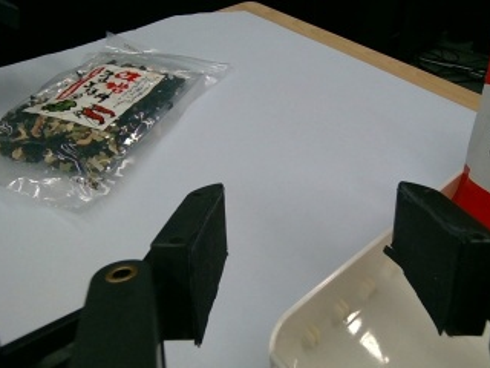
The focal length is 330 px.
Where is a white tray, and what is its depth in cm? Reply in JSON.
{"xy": [359, 324], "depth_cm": 21.8}
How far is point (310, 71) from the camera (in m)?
0.449
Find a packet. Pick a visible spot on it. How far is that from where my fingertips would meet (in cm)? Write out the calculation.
Where the fingertips would meet: at (309, 203), depth ≈ 11.2 cm
Packet: at (57, 147), depth ≈ 31.6 cm
Forward = object depth − fingertip depth = 31.6 − 11.2 = 20.4 cm
Right of the fingertips ≈ -22.4 cm
Down from the fingertips ≈ -4.1 cm
Straight-line distance = √(forward² + right² + down²) = √(20.4² + (-22.4)² + (-4.1)²) = 30.6 cm
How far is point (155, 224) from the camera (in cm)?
27.9
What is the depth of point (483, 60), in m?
1.820
